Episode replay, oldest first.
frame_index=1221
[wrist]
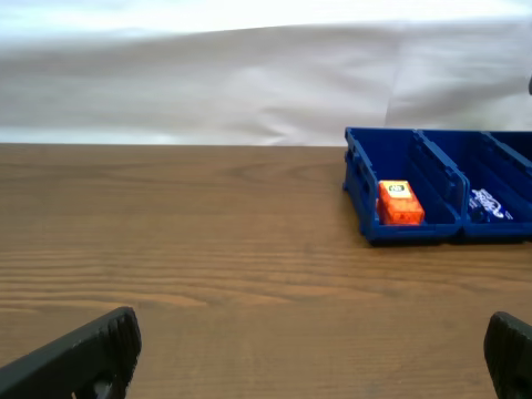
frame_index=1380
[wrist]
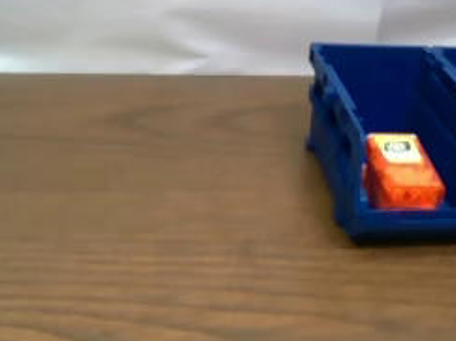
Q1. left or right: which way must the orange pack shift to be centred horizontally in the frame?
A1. left

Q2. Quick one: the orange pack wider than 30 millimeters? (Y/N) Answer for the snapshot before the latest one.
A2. Y

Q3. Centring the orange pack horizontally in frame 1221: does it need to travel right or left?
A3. left

